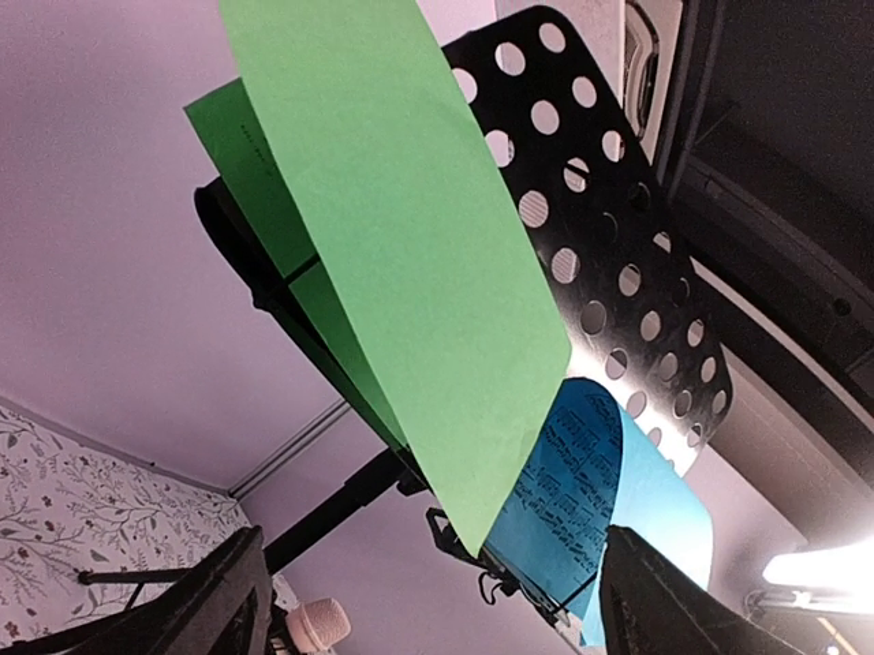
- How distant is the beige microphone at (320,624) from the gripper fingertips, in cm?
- 34.4 centimetres
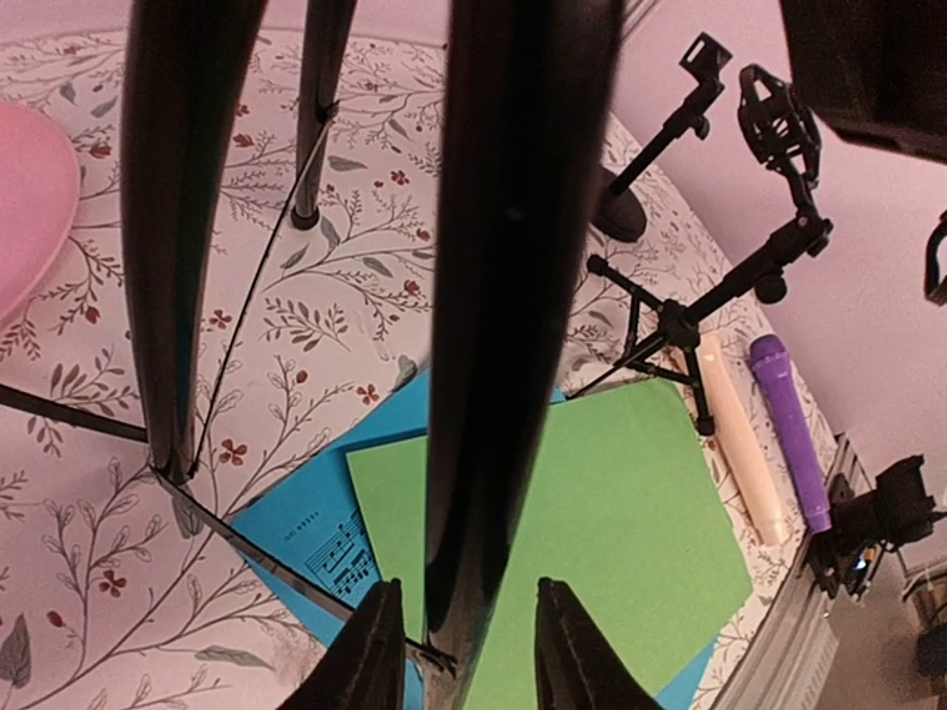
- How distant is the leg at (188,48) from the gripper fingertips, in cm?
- 10.6 centimetres
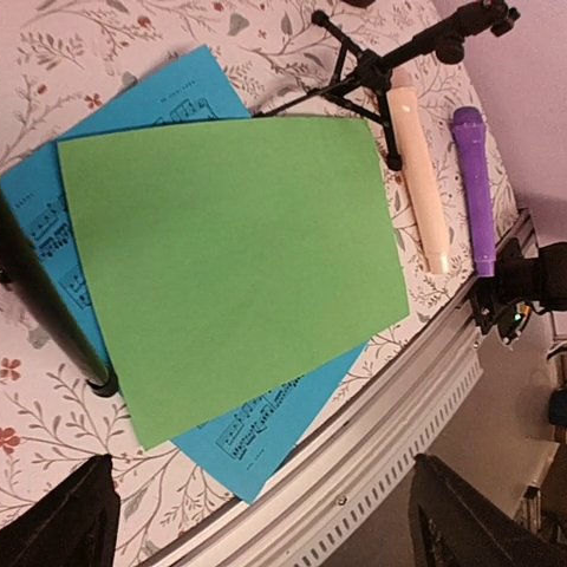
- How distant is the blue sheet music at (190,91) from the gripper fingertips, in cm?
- 26.8 centimetres
